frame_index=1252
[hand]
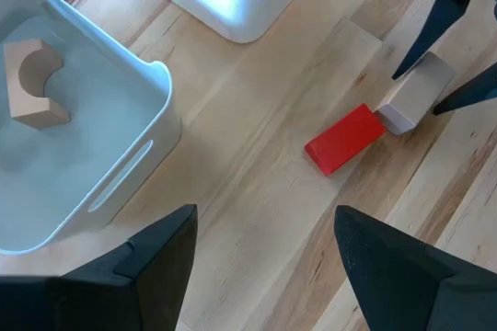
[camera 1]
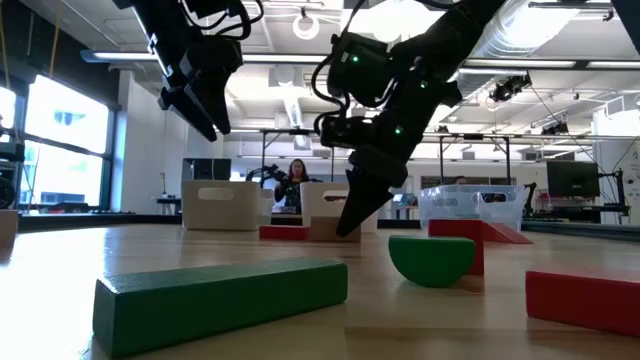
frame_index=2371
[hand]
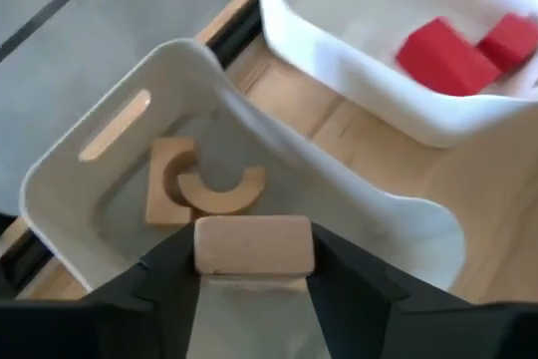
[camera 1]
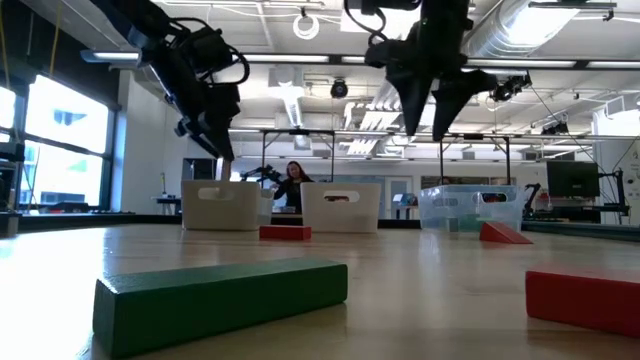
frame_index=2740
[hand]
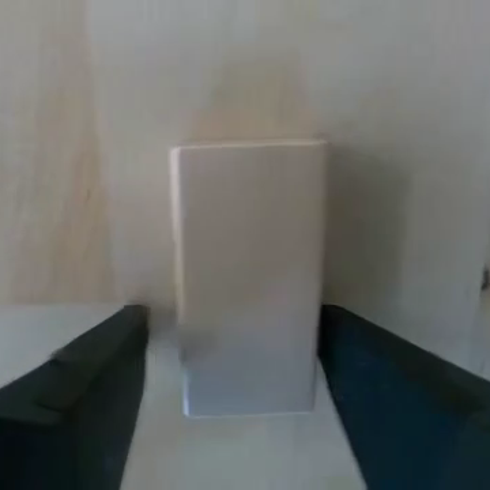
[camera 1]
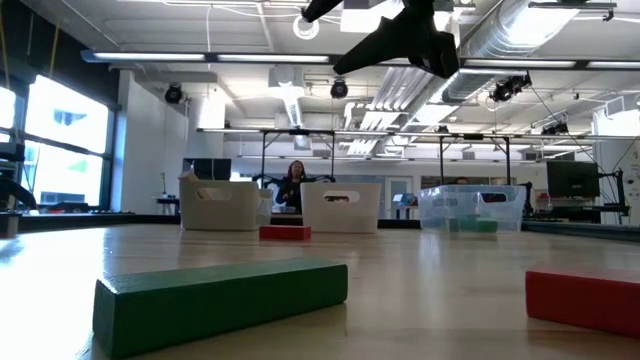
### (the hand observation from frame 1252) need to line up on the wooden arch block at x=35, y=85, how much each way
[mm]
184mm left, 37mm up

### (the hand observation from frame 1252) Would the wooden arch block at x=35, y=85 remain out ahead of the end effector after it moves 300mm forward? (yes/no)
No

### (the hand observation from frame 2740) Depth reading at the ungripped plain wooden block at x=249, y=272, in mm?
89mm

